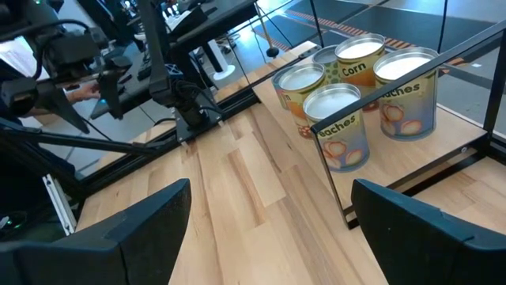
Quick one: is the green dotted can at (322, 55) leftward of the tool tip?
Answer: No
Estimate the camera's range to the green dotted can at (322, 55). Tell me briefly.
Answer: About 457 mm from the camera.
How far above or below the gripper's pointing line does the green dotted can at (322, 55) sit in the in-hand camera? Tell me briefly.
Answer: Just 44 mm up.
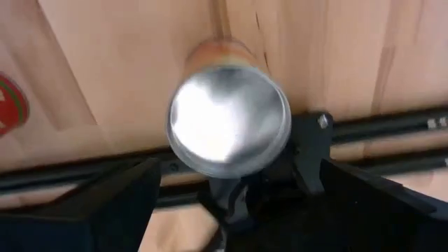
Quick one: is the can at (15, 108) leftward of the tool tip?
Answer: Yes
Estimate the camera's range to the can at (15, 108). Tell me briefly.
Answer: About 203 mm from the camera.
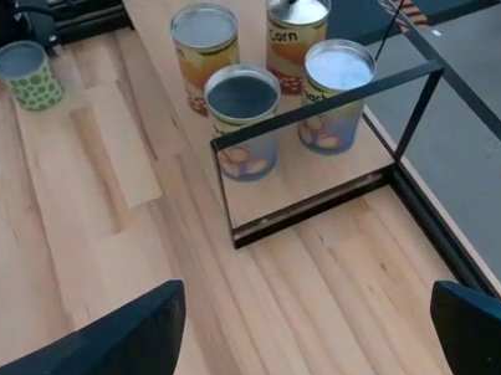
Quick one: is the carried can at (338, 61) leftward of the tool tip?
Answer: No
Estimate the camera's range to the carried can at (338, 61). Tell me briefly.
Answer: About 385 mm from the camera.
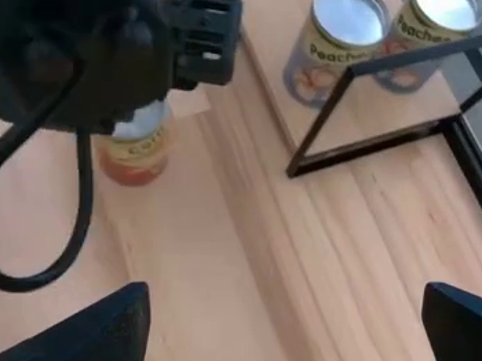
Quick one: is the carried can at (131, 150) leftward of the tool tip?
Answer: Yes
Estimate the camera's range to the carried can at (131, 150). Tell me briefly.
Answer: About 374 mm from the camera.
